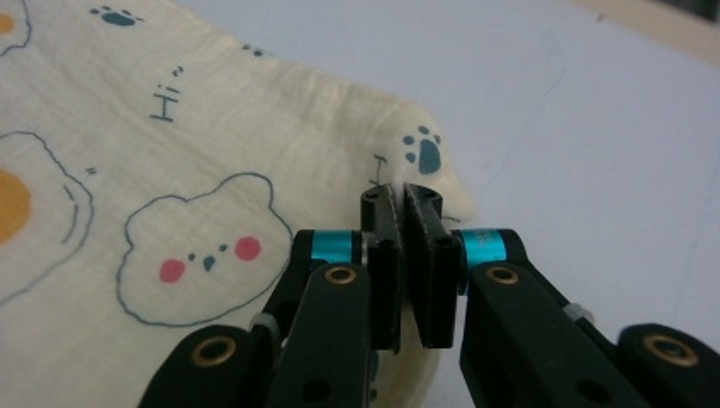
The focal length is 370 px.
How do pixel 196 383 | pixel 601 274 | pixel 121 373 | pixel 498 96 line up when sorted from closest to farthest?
pixel 196 383 < pixel 121 373 < pixel 601 274 < pixel 498 96

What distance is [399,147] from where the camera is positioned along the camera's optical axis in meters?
0.12

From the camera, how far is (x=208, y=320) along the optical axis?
0.11 metres

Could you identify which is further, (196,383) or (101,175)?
(101,175)

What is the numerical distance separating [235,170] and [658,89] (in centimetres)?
19.2

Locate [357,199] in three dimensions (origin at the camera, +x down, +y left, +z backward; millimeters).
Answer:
(-1, 1, -119)

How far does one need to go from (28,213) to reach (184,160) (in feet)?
0.17

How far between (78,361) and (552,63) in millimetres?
217

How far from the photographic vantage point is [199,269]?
11.9cm

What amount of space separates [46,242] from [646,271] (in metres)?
0.20

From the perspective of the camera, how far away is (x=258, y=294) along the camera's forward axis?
11.7 centimetres

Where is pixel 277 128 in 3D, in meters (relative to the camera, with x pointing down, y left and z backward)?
(-0.028, 0.031, -0.140)

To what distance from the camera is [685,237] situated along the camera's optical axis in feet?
0.44

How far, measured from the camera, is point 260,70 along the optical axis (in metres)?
0.16

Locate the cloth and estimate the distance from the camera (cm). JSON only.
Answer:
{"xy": [204, 153], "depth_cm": 14.1}

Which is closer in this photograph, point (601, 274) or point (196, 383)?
point (196, 383)

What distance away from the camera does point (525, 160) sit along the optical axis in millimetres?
147

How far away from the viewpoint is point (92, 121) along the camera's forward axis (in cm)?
14.5
